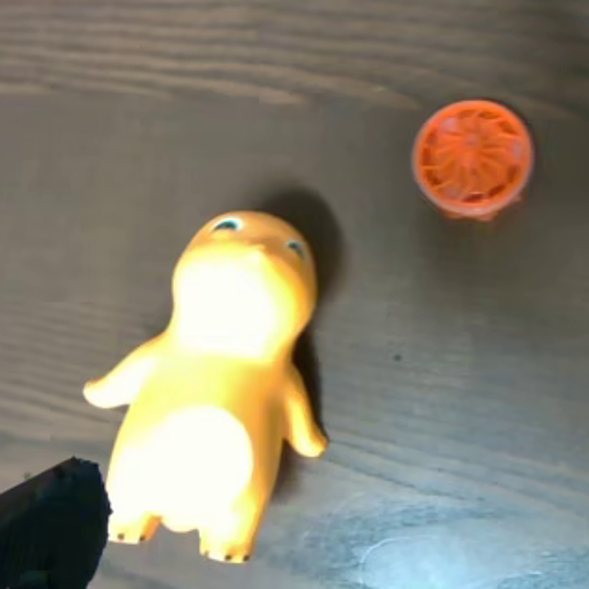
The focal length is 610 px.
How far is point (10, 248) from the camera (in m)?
0.331
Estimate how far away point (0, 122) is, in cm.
34.6
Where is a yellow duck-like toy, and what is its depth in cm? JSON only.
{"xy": [211, 384], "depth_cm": 23.4}
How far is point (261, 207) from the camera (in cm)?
30.6
